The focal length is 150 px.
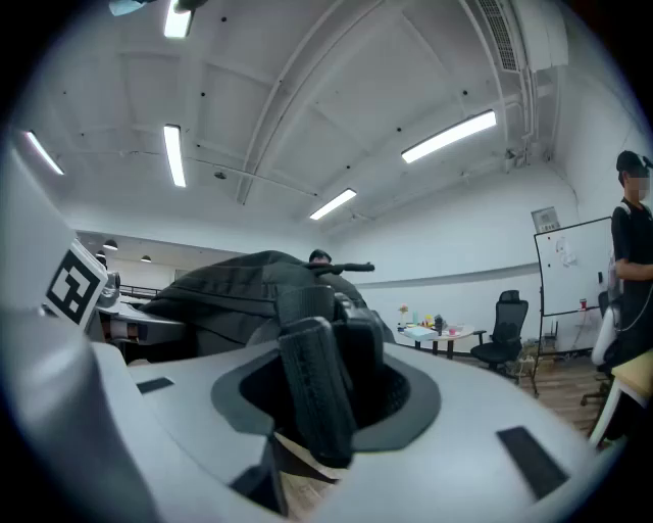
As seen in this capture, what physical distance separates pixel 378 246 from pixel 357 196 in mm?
1319

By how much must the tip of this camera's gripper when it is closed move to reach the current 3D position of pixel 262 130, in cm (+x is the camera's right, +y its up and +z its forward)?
(-103.0, 211.1, 172.6)

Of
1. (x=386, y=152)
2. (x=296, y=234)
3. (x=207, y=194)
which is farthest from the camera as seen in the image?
(x=296, y=234)

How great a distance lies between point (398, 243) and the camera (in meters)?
3.323

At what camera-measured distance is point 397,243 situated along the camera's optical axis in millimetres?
3343

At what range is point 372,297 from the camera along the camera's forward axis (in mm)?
3801

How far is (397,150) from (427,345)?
379.8 centimetres

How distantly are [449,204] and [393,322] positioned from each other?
2813mm

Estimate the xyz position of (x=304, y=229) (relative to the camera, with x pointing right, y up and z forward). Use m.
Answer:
(-0.775, 1.039, 4.660)

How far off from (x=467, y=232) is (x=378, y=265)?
2078mm

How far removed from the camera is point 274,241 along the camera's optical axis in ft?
13.181

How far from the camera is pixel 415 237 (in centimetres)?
301.9

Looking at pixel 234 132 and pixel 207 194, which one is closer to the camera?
pixel 234 132

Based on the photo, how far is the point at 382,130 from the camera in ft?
5.902

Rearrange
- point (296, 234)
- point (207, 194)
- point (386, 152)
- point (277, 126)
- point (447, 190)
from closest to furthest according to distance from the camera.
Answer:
point (277, 126) < point (386, 152) < point (447, 190) < point (207, 194) < point (296, 234)

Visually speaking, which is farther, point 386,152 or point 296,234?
point 296,234

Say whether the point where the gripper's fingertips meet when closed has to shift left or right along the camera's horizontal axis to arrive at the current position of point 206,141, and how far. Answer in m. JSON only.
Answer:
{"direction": "left", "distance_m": 2.150}

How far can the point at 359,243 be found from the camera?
4209 millimetres

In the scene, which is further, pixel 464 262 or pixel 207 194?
pixel 207 194

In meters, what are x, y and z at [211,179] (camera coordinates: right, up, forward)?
(-2.682, 1.903, 2.734)

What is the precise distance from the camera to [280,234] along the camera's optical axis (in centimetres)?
414.0

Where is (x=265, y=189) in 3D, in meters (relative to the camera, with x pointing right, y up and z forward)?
(-1.491, 1.715, 3.241)

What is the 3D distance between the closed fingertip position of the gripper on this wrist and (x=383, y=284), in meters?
3.770

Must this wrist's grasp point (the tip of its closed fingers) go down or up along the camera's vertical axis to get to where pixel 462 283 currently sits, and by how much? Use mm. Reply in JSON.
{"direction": "down", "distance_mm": 327}

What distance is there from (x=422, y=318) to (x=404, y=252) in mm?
1455

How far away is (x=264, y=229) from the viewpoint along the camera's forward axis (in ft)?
12.714

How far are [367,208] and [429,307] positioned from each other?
105.46 inches
